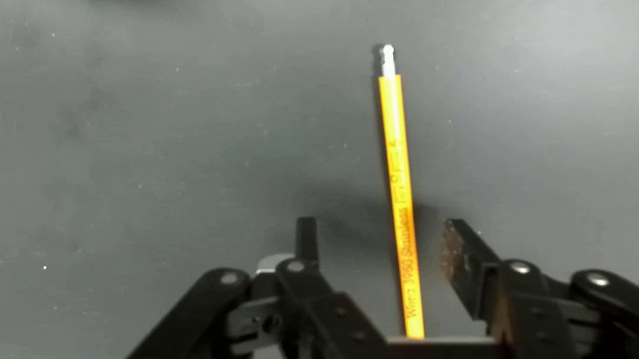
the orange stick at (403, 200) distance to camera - 0.179 m
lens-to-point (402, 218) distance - 0.182 m
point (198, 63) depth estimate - 0.170 m
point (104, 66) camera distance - 0.171 m
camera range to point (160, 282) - 0.202 m
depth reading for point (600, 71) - 0.167 m
